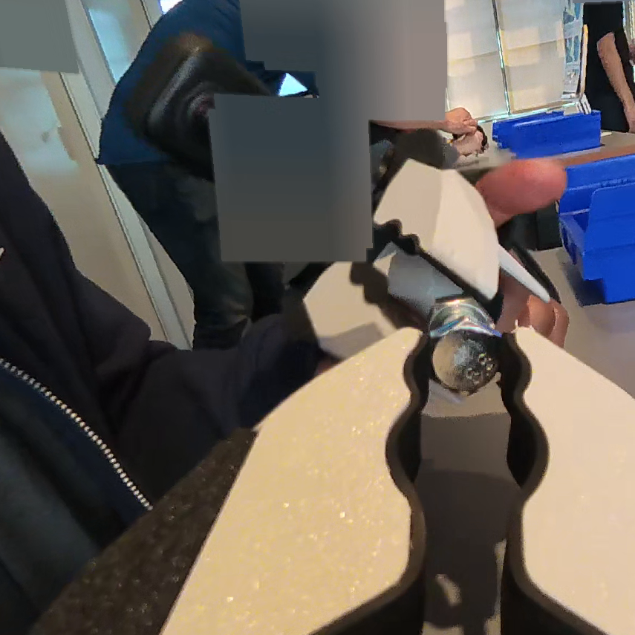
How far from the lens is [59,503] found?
0.319 metres

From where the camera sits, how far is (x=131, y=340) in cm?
40.2

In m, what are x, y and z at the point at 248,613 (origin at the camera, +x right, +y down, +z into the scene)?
(-0.007, 0.033, 0.068)

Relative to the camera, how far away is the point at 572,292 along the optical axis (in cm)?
55.0

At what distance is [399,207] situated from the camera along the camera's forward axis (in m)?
0.205

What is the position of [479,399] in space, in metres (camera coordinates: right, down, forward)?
(0.111, 0.056, 0.390)

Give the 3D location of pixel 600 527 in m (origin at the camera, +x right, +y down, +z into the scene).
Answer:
(0.037, 0.028, 0.071)

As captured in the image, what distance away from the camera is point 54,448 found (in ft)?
1.016

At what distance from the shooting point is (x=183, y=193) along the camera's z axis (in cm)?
166.7

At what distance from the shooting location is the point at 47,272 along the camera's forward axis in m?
0.358

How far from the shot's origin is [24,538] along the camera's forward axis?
0.300 meters

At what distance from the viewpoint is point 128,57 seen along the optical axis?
3646 millimetres
